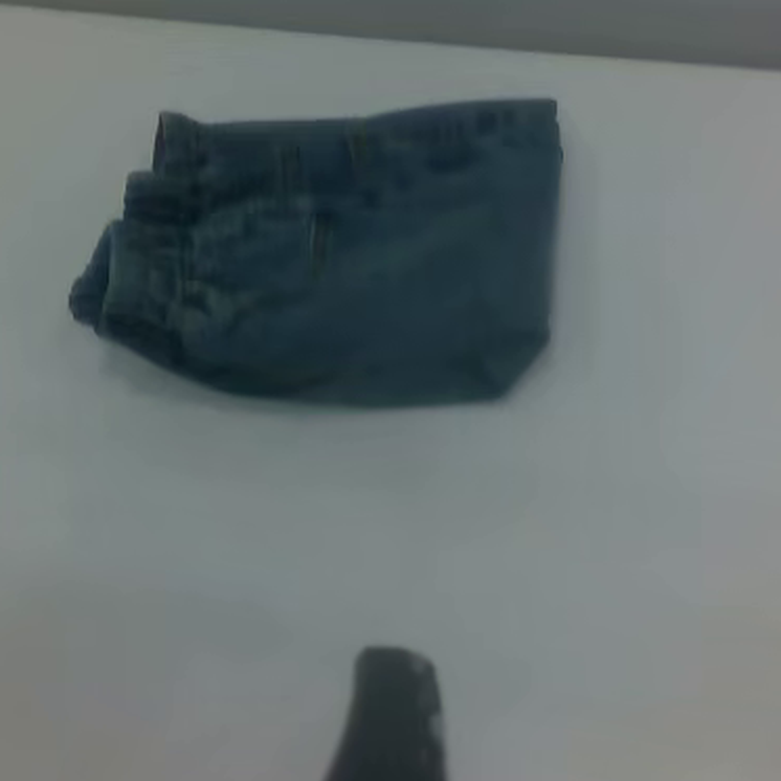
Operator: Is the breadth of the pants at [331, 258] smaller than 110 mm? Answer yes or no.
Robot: no
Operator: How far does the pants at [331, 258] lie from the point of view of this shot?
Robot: 70.5 cm
